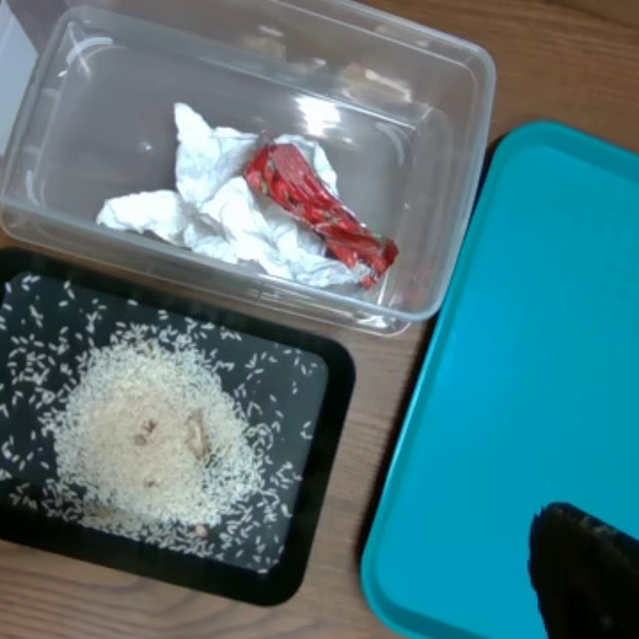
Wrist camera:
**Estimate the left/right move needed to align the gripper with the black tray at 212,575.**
Left: 3.4 centimeters

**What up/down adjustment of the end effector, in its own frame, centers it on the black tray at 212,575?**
Down: 27.7 centimeters

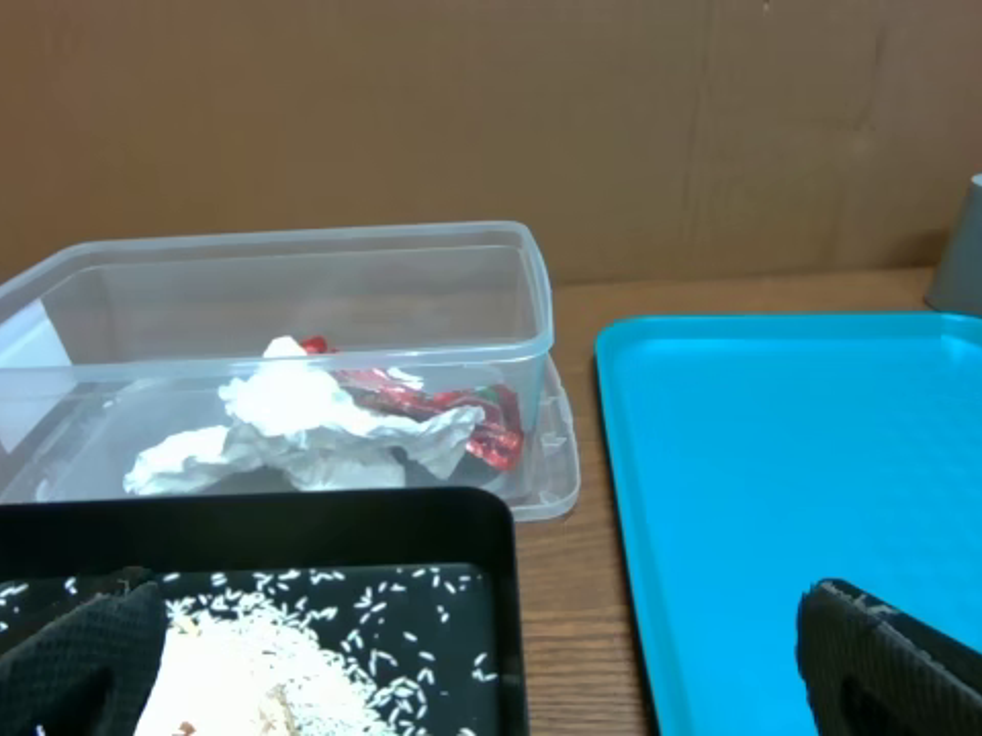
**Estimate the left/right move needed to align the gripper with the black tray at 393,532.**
Left: 4.3 centimeters

